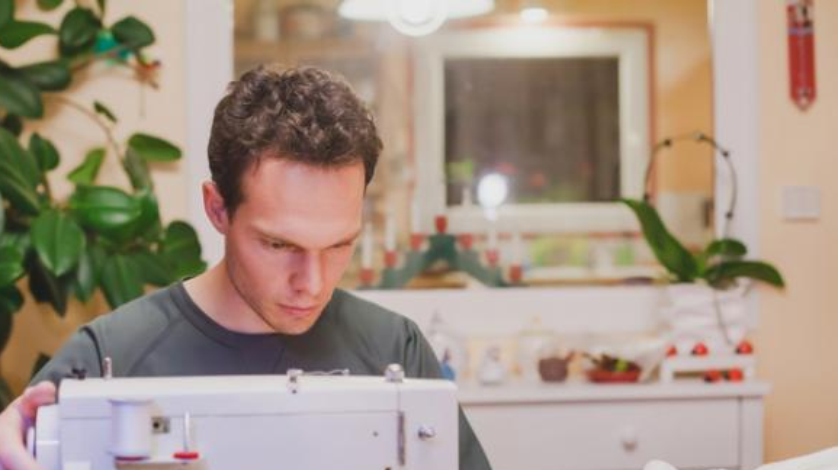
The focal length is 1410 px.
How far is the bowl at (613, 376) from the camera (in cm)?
339.5
